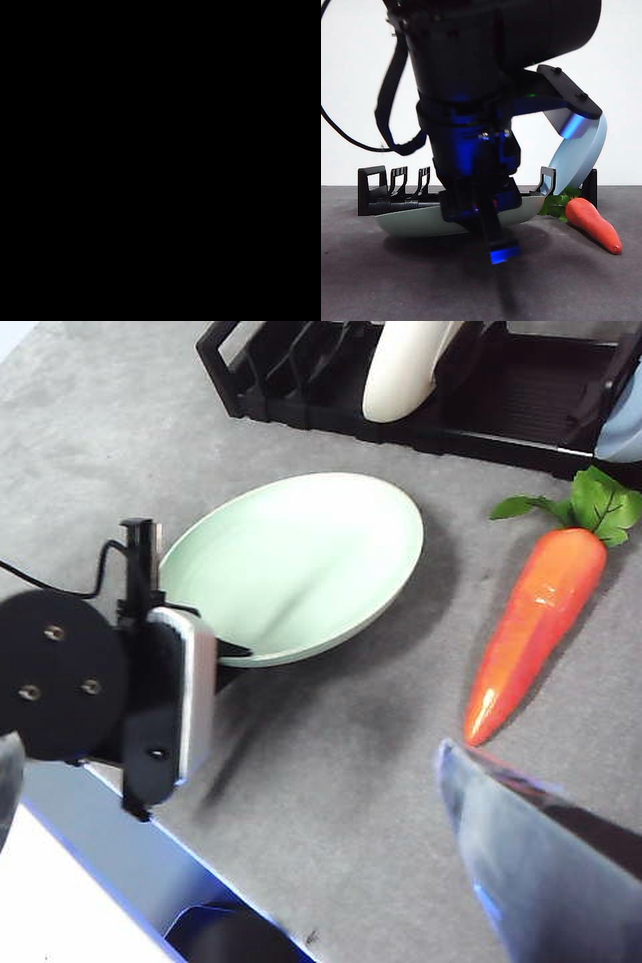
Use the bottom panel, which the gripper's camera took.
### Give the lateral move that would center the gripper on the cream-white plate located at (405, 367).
Probably 107mm right.

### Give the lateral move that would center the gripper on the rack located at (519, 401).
Probably 214mm right.

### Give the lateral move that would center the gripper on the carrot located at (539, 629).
Probably 173mm right.

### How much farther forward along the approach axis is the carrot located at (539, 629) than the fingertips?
207mm in the pointing direction.

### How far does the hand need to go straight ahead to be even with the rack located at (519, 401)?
372mm in the pointing direction.

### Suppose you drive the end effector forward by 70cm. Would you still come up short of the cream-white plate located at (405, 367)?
No

